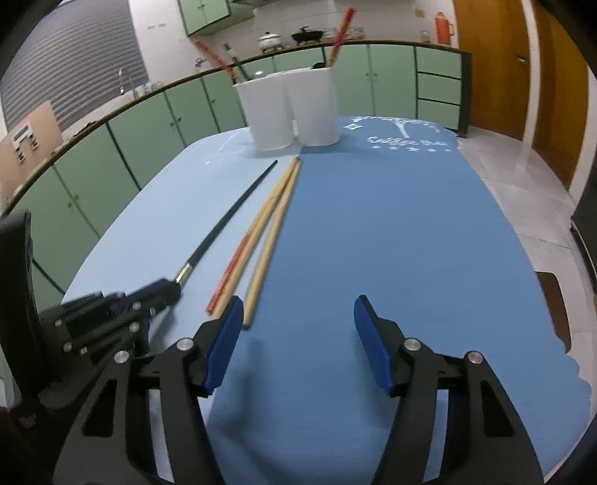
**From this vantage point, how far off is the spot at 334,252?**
I'd say 7.0in.

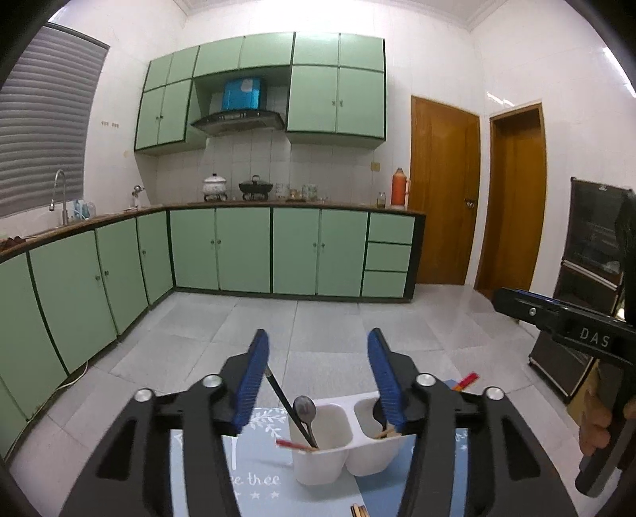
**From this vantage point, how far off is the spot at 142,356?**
I'd say 42.8in.

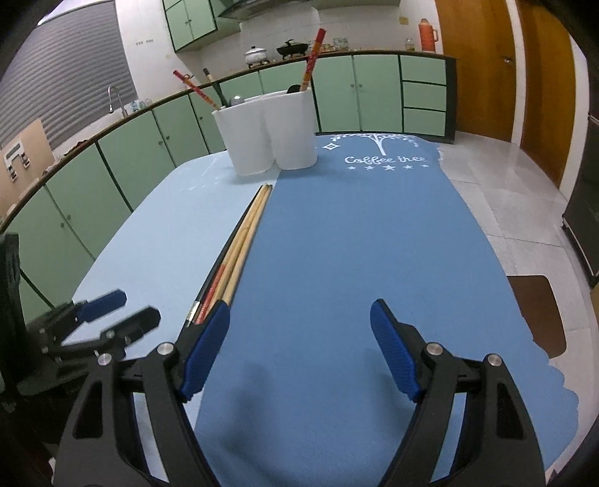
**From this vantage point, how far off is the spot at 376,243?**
I'd say 8.1in.

